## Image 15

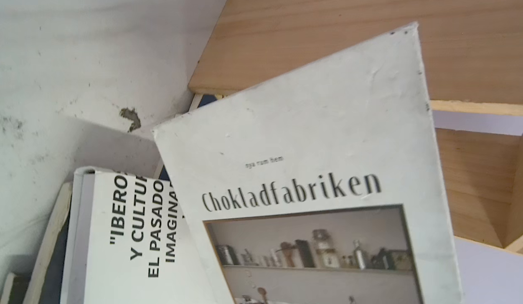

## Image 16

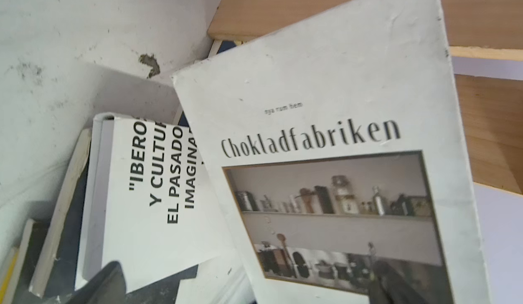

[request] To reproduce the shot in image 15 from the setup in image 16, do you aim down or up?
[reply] up
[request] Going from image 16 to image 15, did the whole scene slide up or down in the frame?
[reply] down
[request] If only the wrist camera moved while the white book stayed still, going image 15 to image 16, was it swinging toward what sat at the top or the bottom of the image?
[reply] the bottom
